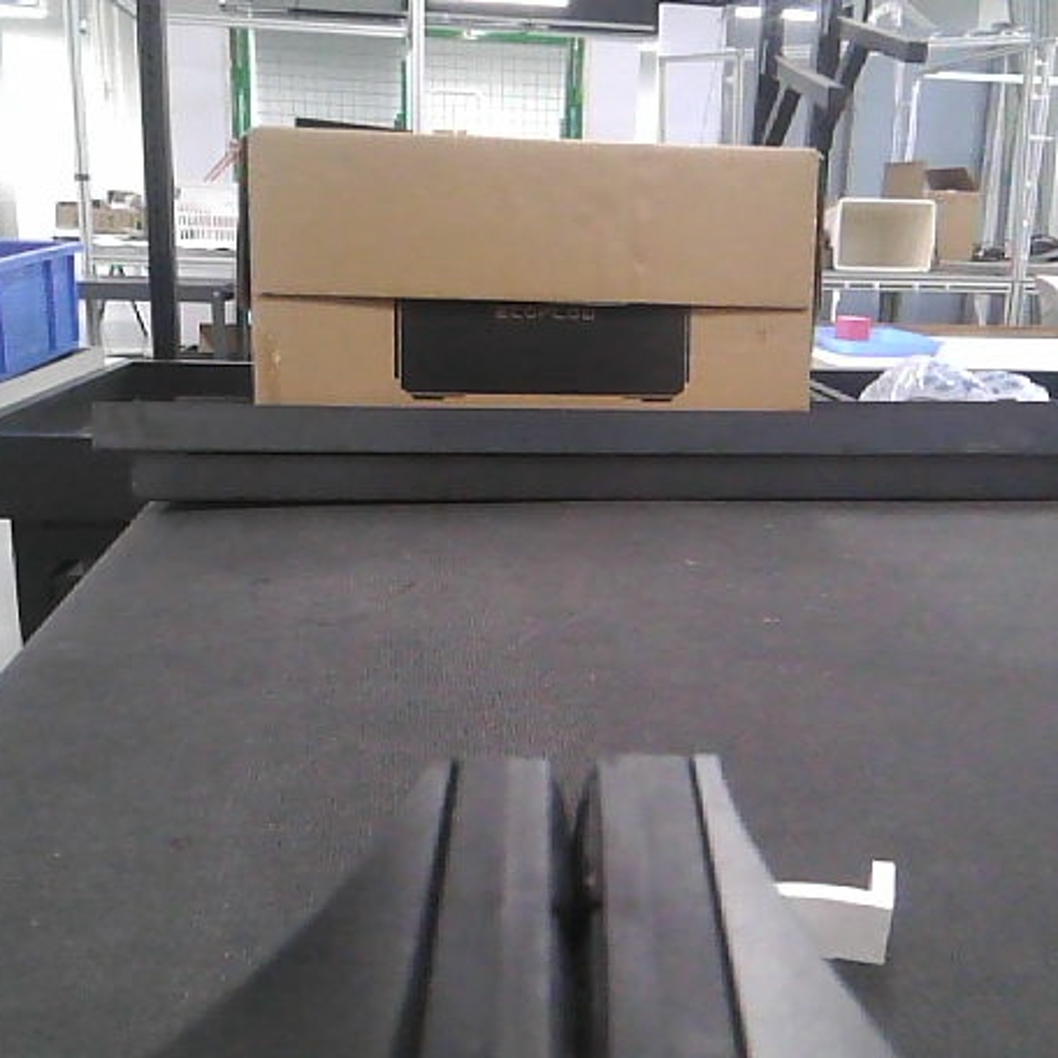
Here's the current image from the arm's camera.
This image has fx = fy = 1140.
The span of the cardboard box near (430,267) from edge to edge is 20.9 cm.
The overall length of the cardboard box near (430,267) works out to 45.3 cm.
In this image, the depth of the cardboard box near (430,267) is roughly 89.7 cm.
